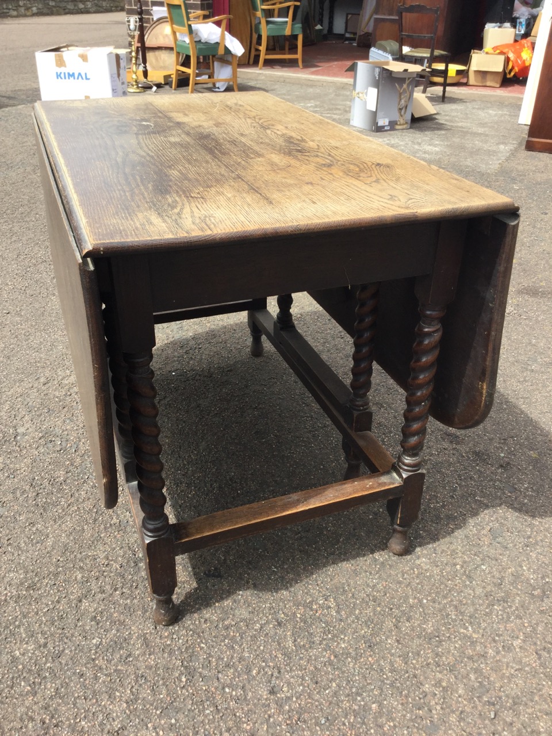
Let's figure out how wide the grey cardboard box at pixel 383,94 is. In feet, please. Round it.
1 ft
Say the depth of the grey cardboard box at pixel 383,94.
(A) 26 ft
(B) 14 ft
(B)
